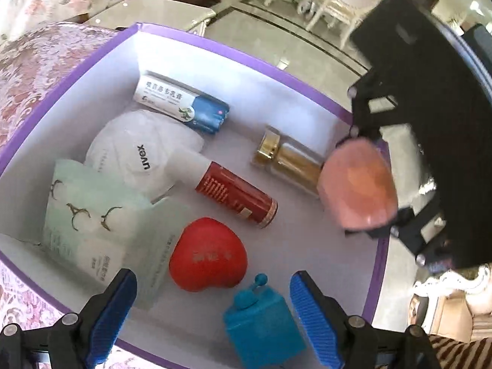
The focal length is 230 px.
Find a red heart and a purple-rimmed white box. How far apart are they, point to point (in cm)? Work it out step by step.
Red heart: pixel (209, 253), depth ~ 19.7 cm
Purple-rimmed white box: pixel (178, 39), depth ~ 21.3 cm
Gap in the image plane ~ 23.5 cm
Depth gap = 21.3 - 19.7 = 1.6 cm
Straight-line distance = sqrt(gap in the image plane**2 + depth gap**2) = sqrt(23.5**2 + 1.6**2) = 23.6 cm
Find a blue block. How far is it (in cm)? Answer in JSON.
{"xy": [263, 331], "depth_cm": 16.2}
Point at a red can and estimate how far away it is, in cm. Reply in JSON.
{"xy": [235, 198], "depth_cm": 23.0}
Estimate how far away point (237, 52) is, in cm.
20.7
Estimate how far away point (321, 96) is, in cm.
21.2
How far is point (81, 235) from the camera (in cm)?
18.5
